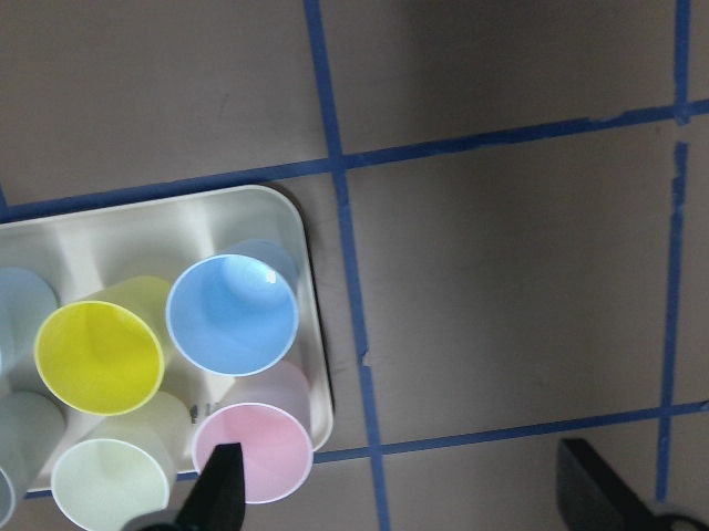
Is the camera closer to the point at x=526, y=415 than to the point at x=88, y=27? Write 1 for yes and 0 for no.
0

Find the distance between the point at x=182, y=125 and the camera. I need it in inches. Roughly is fine.
14

Estimate how far from the lens the point at x=340, y=293 is. I need it in inches. Roughly is fine.
15

Can you tell if the point at x=386, y=243 is more than 10 in away from the camera? Write 1 for yes and 0 for no.
1

What distance is the point at x=326, y=132 from the camera at? I need it in inches. Roughly is fine.
14

The point at x=114, y=346 — depth? I need it in inches. Roughly is fine.
14

